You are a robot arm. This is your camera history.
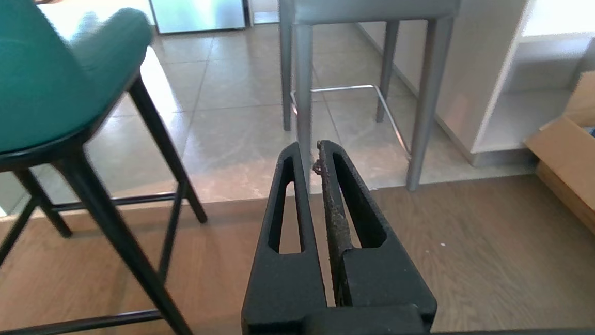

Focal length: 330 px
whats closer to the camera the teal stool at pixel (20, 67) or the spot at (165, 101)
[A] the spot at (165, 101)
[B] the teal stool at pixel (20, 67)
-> B
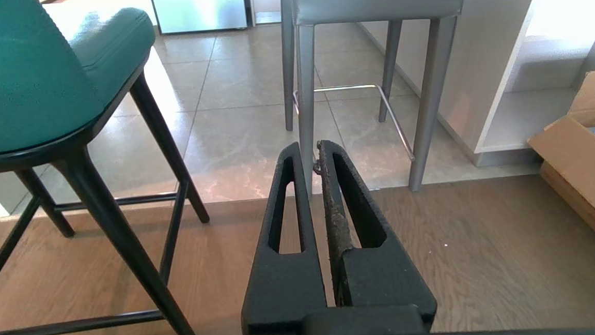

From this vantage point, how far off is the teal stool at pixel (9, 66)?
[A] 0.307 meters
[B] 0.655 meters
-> A
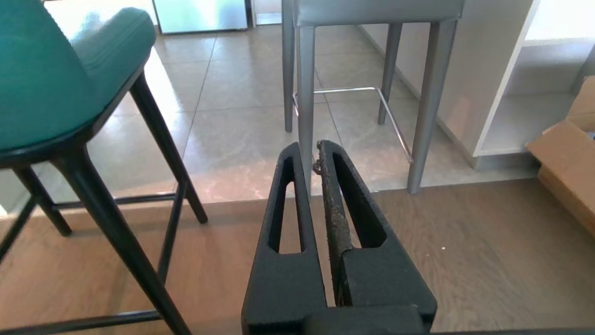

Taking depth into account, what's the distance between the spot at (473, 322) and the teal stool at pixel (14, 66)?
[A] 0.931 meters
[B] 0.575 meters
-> A
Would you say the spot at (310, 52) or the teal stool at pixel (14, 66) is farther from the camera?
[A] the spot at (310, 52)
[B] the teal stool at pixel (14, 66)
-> A
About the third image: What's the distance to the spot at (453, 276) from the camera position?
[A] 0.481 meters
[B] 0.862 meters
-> B
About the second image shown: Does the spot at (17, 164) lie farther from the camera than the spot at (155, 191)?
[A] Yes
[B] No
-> B
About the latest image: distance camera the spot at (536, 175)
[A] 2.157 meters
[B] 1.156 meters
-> B
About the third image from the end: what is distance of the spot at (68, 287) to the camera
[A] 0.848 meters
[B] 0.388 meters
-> A
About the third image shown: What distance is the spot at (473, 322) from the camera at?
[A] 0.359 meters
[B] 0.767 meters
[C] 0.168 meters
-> B
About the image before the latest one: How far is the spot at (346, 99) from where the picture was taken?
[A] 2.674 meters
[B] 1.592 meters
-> B
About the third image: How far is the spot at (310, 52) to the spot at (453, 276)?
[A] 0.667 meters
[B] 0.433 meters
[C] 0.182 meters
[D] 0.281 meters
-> A
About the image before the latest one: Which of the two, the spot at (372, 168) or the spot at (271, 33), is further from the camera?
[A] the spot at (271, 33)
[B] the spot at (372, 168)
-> A
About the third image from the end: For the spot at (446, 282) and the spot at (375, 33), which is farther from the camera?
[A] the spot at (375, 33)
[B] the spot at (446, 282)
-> A
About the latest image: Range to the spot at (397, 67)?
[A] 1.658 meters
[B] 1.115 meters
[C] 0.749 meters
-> A
